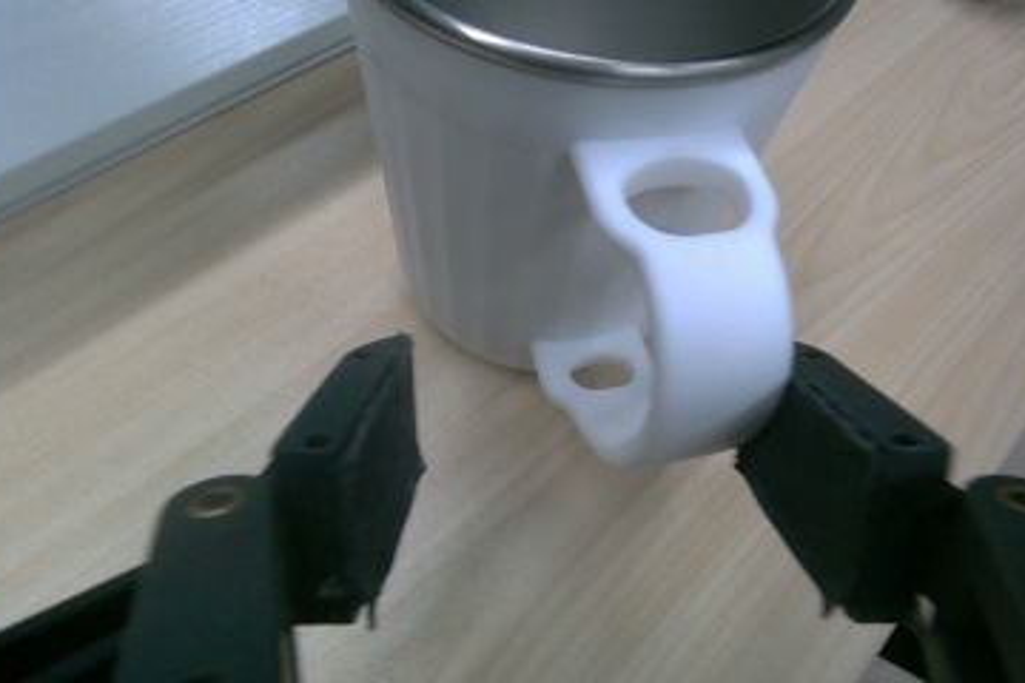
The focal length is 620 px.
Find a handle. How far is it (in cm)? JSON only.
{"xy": [707, 371], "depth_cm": 7.7}
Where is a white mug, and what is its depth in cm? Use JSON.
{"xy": [573, 115], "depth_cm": 8.8}
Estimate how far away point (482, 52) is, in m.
0.090
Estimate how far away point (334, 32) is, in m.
0.212
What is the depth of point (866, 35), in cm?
25.7
